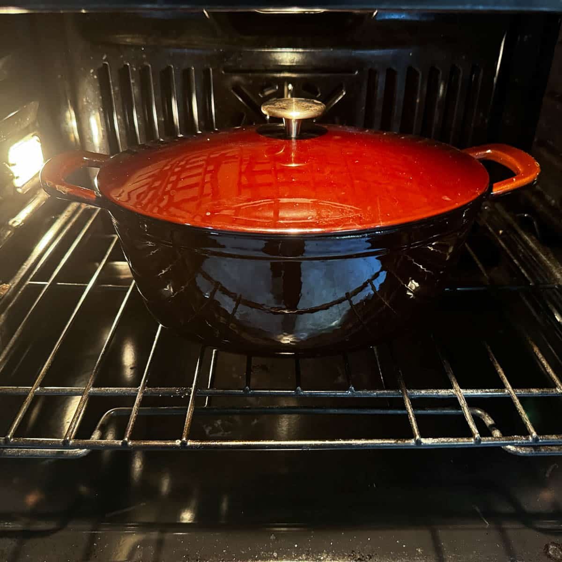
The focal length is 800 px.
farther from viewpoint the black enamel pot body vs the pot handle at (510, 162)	the pot handle
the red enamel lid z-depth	57.6 cm
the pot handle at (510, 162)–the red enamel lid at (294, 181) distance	20.9 cm
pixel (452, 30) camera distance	80.1 cm
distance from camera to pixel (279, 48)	79.4 cm
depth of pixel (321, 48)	79.6 cm
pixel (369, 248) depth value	54.6 cm
